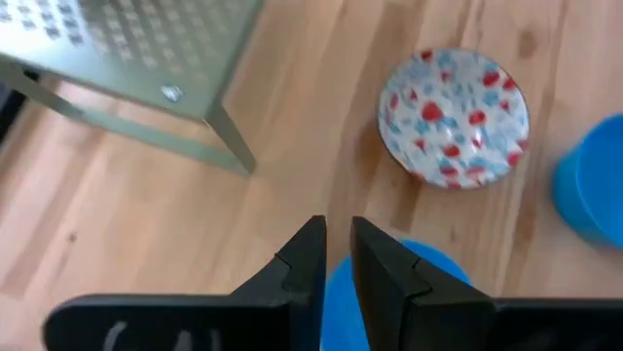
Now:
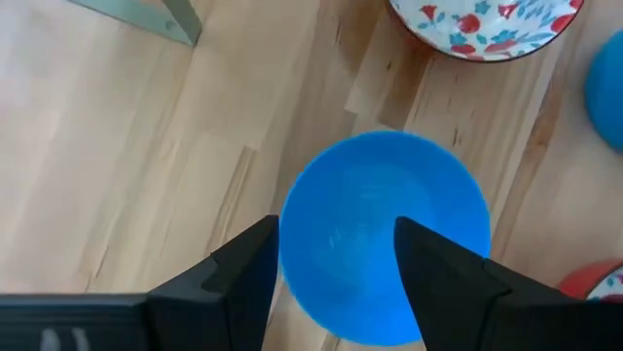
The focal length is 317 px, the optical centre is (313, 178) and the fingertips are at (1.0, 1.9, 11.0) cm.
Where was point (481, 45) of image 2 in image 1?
[462, 168]
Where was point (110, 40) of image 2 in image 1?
[191, 174]
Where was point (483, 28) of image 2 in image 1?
[462, 154]
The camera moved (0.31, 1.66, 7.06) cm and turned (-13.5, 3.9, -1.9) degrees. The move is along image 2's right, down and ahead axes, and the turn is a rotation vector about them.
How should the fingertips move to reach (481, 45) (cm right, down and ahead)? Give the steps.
Match in image 1: (462, 168)
Lens distortion: small
With the camera's turn undone = (462, 168) rotated by (13.5, -3.9, 1.9) degrees = (442, 97)
Parallax in y = 97 - 45 = 52 px
Pixels from centre = 97 - 178 = -81 px
Depth = (focal length × move down - pixels from centre × move ahead) / parallax = (317 × 1.66 - (-81) × 7.06) / 52 = (526.22 - (-571.86)) / 52 = 1098.08 / 52 = 21.1 cm
Right of the camera ≈ 11.3 cm
Down from the camera ≈ -9.0 cm
From the fingertips = (right, down, depth) - fingertips = (11.3, -9.0, 21.1) - (1.0, 1.9, 11.0) = (10.3, -10.9, 10.1) cm
Is that point where the fingertips would close? no
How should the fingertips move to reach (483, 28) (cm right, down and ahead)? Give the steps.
Match in image 1: (462, 154)
Lens distortion: small
With the camera's turn undone = (462, 154) rotated by (13.5, -3.9, 1.9) degrees = (444, 83)
Parallax in y = 83 - 28 = 55 px
Pixels from centre = 83 - 178 = -95 px
Depth = (focal length × move down - pixels from centre × move ahead) / parallax = (317 × 1.66 - (-95) × 7.06) / 55 = (526.22 - (-670.7)) / 55 = 1196.92 / 55 = 21.8 cm
Right of the camera ≈ 11.9 cm
Down from the camera ≈ -10.4 cm
From the fingertips = (right, down, depth) - fingertips = (11.9, -10.4, 21.8) - (1.0, 1.9, 11.0) = (10.9, -12.3, 10.8) cm
Is that point where the fingertips would close? no
